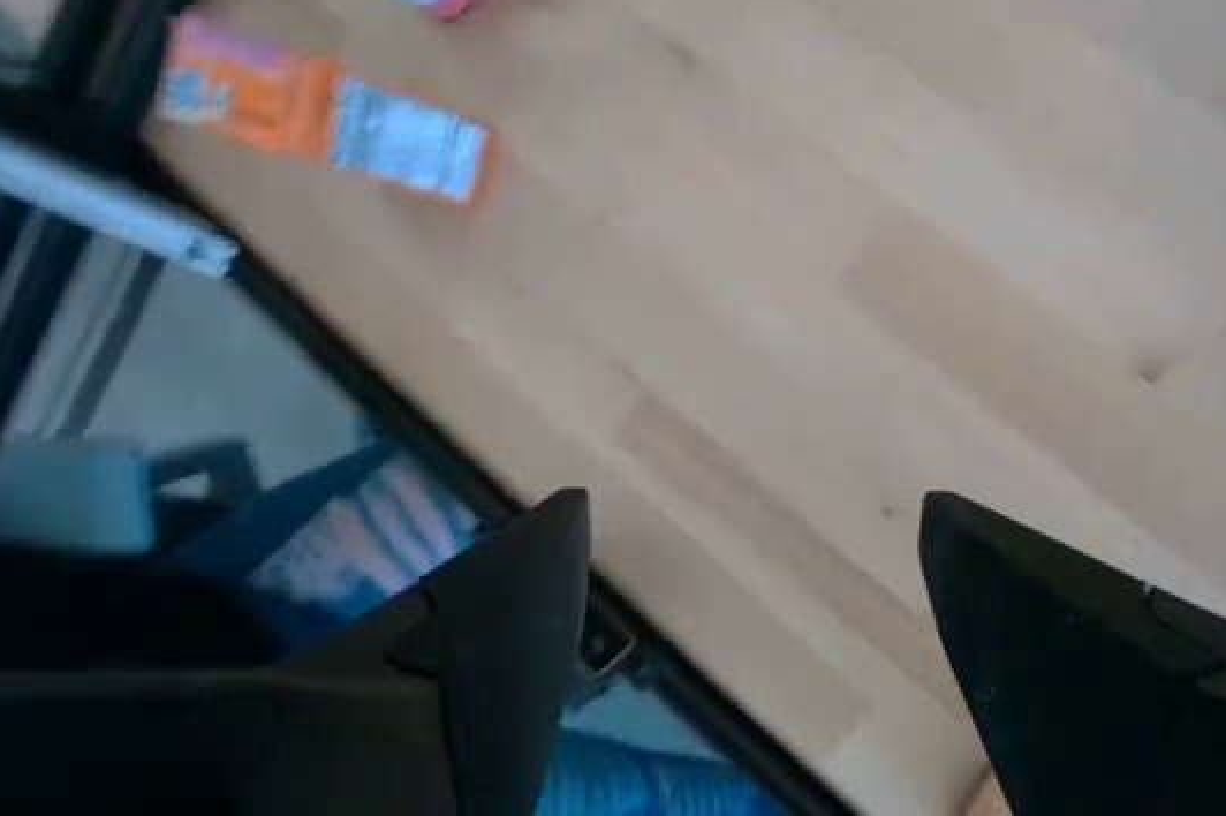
Tell me the width of the orange packet in the real world. Answer in mm. Number only. 39
